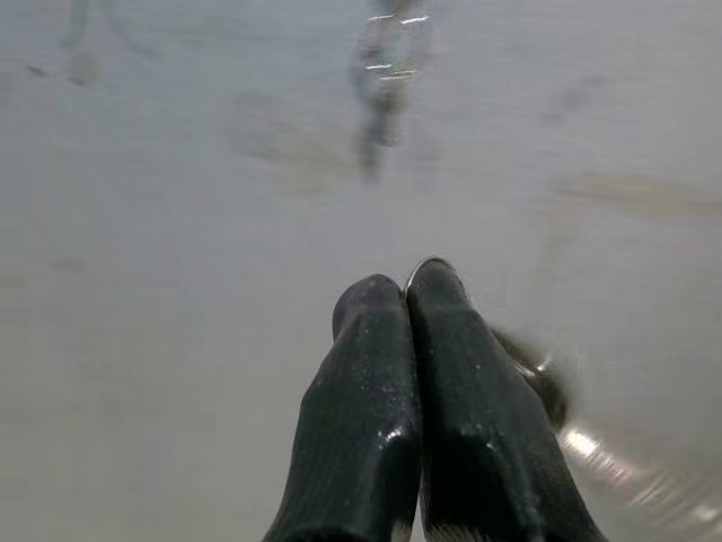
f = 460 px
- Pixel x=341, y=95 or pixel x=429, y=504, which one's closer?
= pixel x=429, y=504
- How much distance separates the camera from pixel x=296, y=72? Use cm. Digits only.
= 37.3
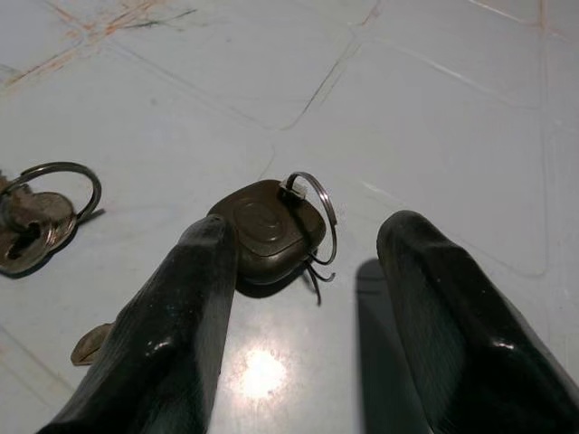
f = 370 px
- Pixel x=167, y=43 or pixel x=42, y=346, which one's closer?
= pixel x=42, y=346
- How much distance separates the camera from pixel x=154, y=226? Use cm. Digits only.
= 11.3
